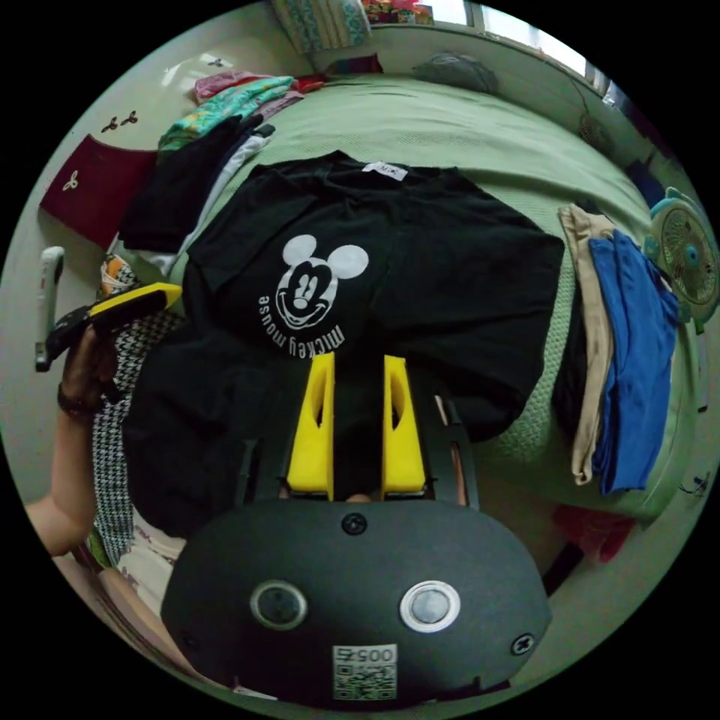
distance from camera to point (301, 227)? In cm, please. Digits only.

23.0

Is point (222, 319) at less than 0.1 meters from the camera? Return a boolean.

false

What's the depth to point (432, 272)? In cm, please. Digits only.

19.6

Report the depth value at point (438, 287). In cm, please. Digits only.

19.3

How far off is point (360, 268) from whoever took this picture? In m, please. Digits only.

0.207

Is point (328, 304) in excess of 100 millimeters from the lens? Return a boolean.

true

